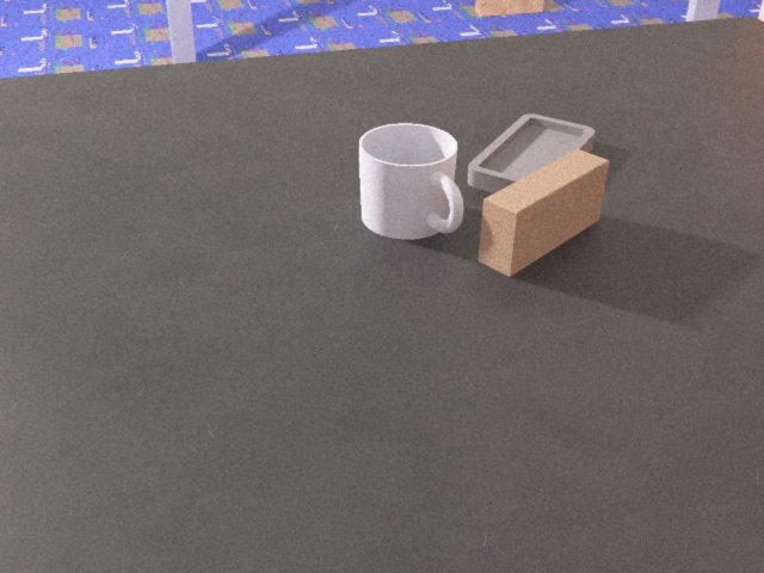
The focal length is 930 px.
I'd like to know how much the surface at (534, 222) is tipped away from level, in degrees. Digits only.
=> 90
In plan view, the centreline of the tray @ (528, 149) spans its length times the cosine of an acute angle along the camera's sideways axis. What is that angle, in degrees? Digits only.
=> 60
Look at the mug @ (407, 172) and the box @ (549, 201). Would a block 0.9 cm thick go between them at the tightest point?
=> Yes
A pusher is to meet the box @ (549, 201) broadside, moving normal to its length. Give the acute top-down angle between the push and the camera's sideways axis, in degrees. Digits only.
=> 43
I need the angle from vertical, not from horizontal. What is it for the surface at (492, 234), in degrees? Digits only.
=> 0
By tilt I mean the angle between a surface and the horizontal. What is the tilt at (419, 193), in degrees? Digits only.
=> 88
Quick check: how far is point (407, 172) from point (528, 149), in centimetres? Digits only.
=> 19.1
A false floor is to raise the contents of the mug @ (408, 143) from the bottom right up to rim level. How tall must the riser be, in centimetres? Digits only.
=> 5.8
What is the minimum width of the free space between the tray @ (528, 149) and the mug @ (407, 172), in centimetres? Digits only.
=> 4.2
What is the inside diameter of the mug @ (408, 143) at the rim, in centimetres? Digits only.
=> 7.1
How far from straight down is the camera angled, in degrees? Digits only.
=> 56
